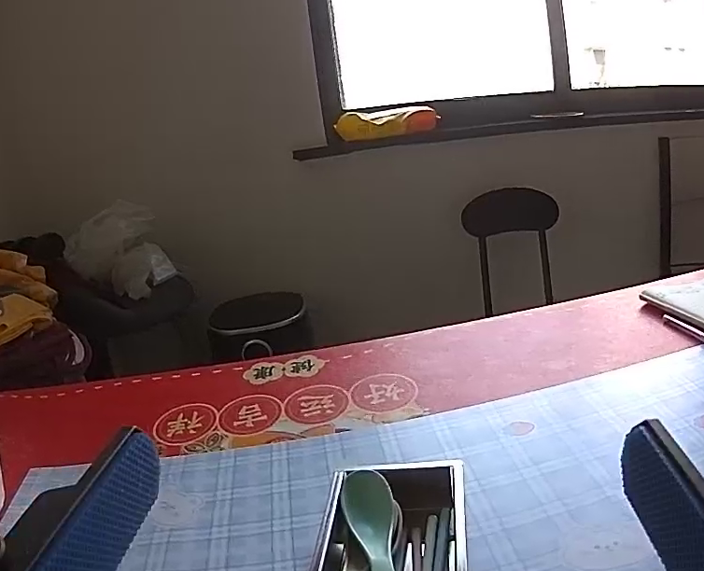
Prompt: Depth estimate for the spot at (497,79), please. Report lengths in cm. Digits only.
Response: 152.1

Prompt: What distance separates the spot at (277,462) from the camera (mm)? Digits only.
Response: 513

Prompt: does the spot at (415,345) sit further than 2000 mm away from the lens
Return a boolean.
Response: false

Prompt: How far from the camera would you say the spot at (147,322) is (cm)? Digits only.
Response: 113.8

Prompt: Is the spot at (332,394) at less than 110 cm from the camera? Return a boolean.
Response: true

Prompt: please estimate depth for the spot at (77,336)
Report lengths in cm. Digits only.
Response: 102.4

